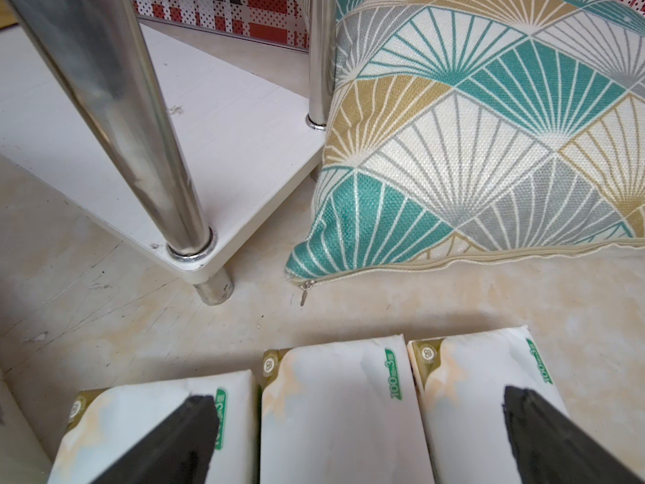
How far is the spot at (49, 256) from where the picture was taken in cm?
Answer:
Roughly 29.1 centimetres from the viewpoint.
depth from camera for the spot at (286, 32)
In cm, please.
Answer:
Approximately 55.7 centimetres.
Looking at this photo, is the spot at (311, 472) or the spot at (259, 289) farther from where the picture was taken?
Answer:
That's the spot at (259, 289).
Compare the spot at (598, 111) with the spot at (355, 287): which one is closer to the camera?
Answer:
The closer one is the spot at (598, 111).
What's the distance from my viewpoint to the spot at (441, 253) in cm?
Answer:
Looks like 19.0 centimetres.
Distance between the spot at (311, 472) and the spot at (598, 111) please
In cm, please.
Answer:
~25.9 centimetres
How long would a straight line from the spot at (441, 253) to the spot at (49, 256) be in cm?
Answer:
That's roughly 31.6 centimetres.
Distance from the spot at (259, 289) to the spot at (286, 32) in cm?
Answer:
Somewhere around 47.2 centimetres.
